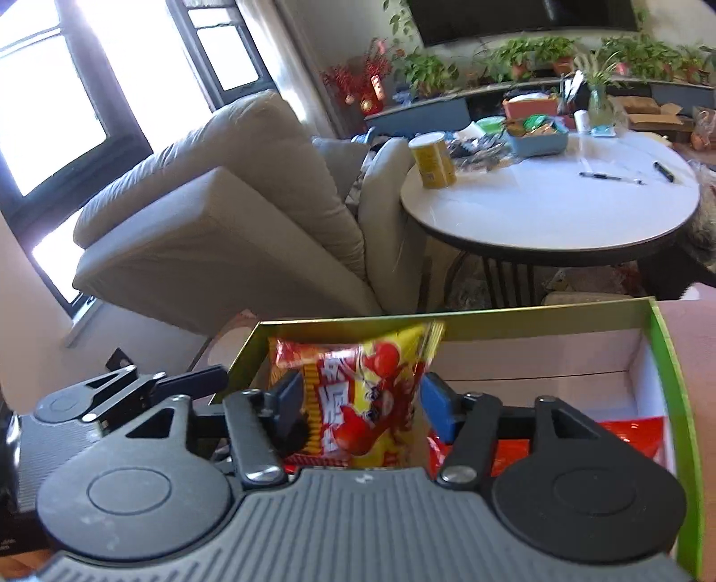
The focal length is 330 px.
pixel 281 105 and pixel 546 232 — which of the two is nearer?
pixel 281 105

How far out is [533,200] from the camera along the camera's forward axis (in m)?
0.575

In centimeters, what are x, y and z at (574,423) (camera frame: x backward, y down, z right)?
(-7.0, 3.3, 5.6)

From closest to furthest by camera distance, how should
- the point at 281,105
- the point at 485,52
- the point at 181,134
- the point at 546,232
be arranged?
1. the point at 281,105
2. the point at 546,232
3. the point at 181,134
4. the point at 485,52

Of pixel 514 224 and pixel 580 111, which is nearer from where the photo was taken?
pixel 514 224

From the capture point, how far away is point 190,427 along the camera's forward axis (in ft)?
0.235

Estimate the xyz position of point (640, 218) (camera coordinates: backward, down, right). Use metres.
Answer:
(-0.419, -0.137, 0.484)

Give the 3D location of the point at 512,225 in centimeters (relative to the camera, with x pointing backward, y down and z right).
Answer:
(-54.1, -12.8, 26.5)

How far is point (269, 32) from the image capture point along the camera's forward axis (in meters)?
1.544

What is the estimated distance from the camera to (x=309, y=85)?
6.082 feet

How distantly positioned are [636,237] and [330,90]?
220.2 centimetres

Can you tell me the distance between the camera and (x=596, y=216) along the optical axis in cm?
46.7

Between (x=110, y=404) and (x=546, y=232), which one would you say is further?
(x=546, y=232)

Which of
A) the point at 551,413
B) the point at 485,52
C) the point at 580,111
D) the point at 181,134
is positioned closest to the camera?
the point at 551,413

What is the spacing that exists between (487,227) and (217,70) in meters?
1.834

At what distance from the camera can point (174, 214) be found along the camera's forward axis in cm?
38.0

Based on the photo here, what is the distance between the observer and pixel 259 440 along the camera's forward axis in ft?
0.225

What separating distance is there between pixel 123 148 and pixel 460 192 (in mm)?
1246

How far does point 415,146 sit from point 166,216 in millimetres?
568

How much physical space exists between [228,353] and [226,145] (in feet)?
0.923

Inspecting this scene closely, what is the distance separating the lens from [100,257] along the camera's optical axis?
0.491 m

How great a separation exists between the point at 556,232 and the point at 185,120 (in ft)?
5.503

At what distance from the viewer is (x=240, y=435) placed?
0.070 metres
